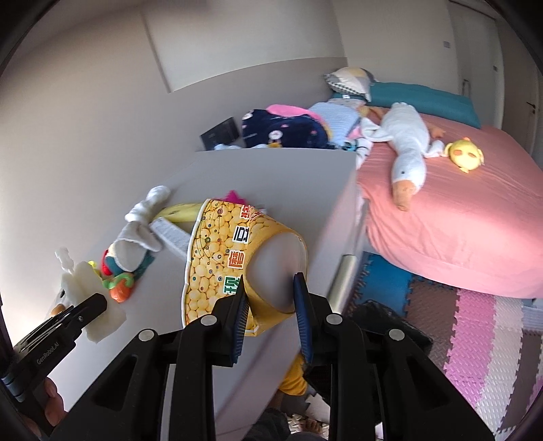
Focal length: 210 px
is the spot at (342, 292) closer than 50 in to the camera yep
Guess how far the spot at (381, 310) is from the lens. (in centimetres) around 61.8 cm
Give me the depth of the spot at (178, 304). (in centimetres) around 22.0 cm
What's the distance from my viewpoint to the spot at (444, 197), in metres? around 0.576 m
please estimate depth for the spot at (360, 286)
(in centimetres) around 93.1 cm
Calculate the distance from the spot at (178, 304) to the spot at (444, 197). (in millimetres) around 866 mm
